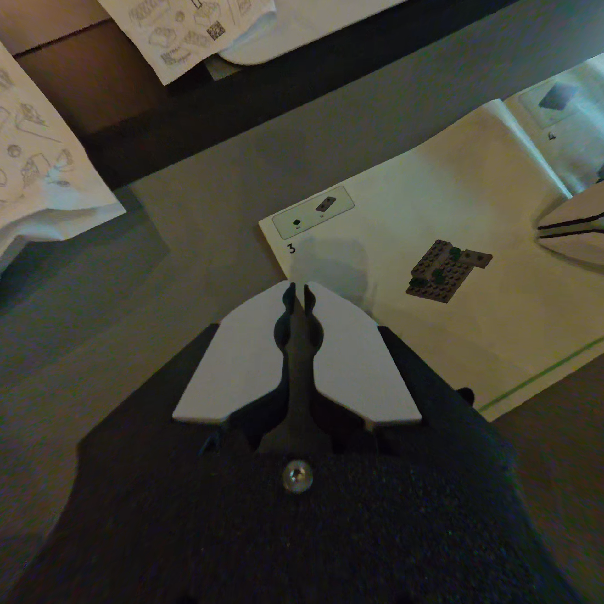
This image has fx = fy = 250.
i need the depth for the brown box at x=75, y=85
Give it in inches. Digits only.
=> 7.4
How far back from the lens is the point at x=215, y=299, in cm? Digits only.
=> 16.2
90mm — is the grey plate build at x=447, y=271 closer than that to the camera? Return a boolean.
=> False
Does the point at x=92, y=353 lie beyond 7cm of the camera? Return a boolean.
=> True
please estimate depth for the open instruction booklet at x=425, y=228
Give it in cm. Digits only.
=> 17.0
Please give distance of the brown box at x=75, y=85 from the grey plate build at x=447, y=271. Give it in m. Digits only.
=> 0.298
